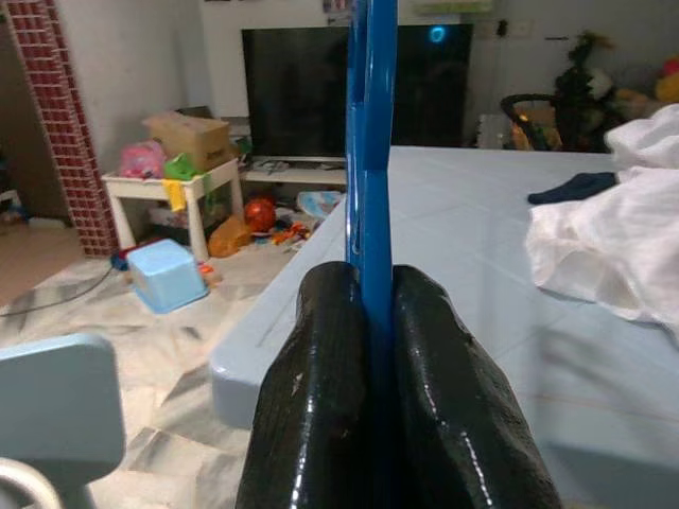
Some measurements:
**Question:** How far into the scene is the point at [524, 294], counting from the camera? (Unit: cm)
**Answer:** Its depth is about 36.3 centimetres.

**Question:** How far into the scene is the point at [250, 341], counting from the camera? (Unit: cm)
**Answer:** Its depth is about 30.0 centimetres.

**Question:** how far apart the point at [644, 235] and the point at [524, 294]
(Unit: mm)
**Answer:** My estimate is 103 millimetres.

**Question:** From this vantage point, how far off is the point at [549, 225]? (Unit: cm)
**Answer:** I'd say 42.0 centimetres.

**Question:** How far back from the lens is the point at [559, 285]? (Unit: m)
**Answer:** I'd estimate 0.353 metres.

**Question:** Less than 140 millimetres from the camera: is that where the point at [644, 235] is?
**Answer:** no

